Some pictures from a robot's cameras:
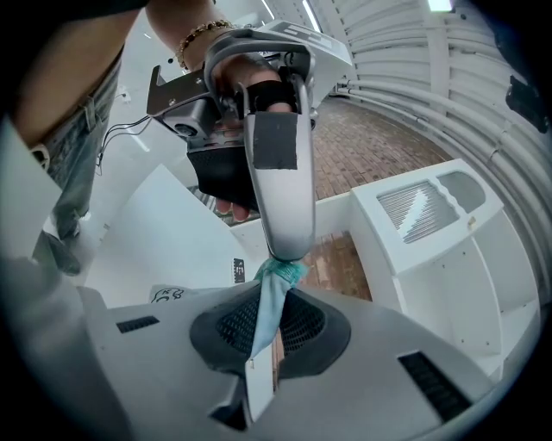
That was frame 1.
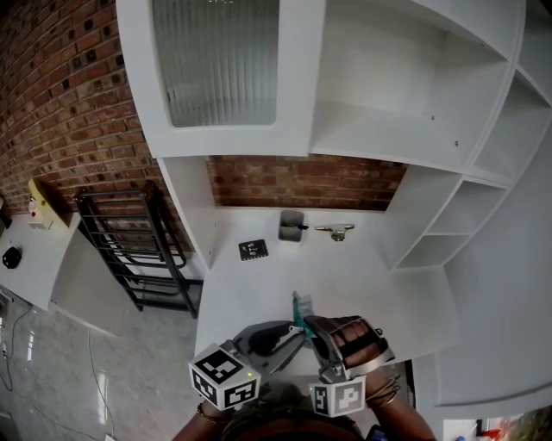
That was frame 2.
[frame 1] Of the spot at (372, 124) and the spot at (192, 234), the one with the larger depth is the spot at (372, 124).
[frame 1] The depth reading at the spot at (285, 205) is 74 mm.
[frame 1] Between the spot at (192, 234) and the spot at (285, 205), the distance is 394 mm.
